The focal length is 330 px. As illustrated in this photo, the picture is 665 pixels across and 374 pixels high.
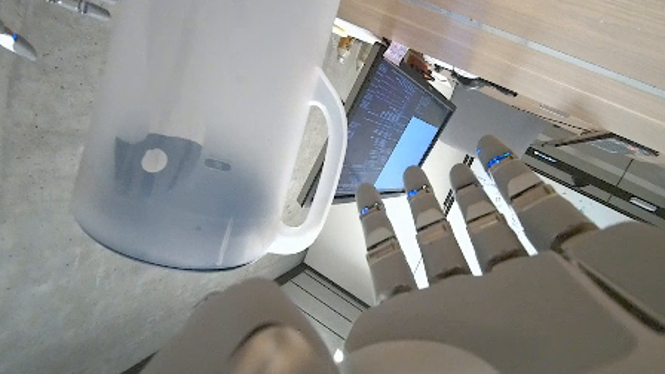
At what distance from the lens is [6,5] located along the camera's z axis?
0.784m

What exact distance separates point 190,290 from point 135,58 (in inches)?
66.87

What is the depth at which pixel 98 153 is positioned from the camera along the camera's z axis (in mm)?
242

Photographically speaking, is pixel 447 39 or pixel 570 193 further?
pixel 570 193

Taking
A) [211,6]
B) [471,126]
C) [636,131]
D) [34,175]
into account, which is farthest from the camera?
[471,126]

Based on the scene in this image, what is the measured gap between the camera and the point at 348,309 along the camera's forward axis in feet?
8.149

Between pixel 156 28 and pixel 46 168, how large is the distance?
3.248 feet

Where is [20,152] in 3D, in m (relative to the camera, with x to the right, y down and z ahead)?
(-0.755, -0.077, 0.917)

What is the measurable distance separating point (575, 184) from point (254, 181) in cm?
205.1

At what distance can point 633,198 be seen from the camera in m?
1.569

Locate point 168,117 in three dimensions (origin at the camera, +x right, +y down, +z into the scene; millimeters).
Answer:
(-104, -41, 229)

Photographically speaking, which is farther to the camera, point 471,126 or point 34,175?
point 471,126

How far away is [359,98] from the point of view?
694 millimetres

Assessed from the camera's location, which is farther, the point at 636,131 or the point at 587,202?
the point at 587,202

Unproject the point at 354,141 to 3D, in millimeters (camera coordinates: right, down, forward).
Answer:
(55, -96, 769)

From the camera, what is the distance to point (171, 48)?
8.75 inches

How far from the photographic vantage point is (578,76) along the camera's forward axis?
12.49 inches

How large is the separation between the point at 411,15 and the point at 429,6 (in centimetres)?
6.6

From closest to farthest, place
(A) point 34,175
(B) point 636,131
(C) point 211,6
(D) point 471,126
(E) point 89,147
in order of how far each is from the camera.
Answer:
(C) point 211,6 → (E) point 89,147 → (B) point 636,131 → (A) point 34,175 → (D) point 471,126

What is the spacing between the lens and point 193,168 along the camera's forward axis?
0.237m

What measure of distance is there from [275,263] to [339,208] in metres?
0.629

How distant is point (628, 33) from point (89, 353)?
1724mm

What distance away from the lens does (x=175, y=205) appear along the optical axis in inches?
9.45
